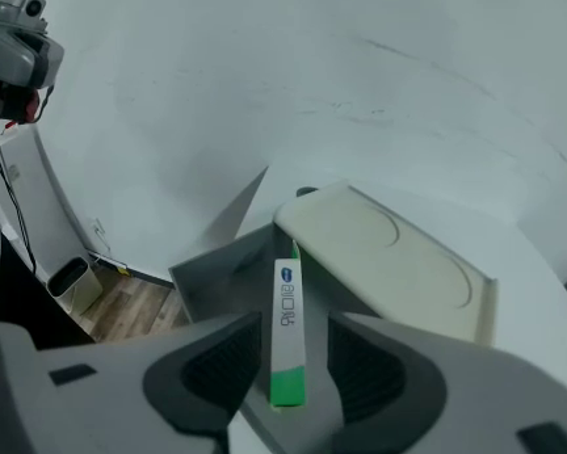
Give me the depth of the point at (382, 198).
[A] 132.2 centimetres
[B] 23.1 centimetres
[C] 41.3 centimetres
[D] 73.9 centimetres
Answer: [C] 41.3 centimetres
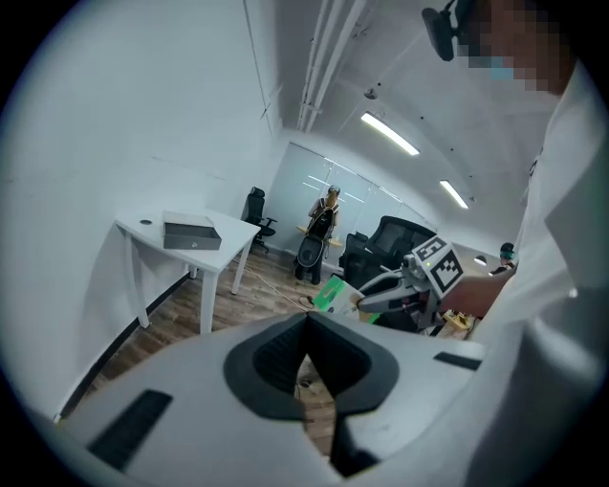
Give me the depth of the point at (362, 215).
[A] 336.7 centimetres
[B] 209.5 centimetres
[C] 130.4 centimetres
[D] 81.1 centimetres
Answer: [A] 336.7 centimetres
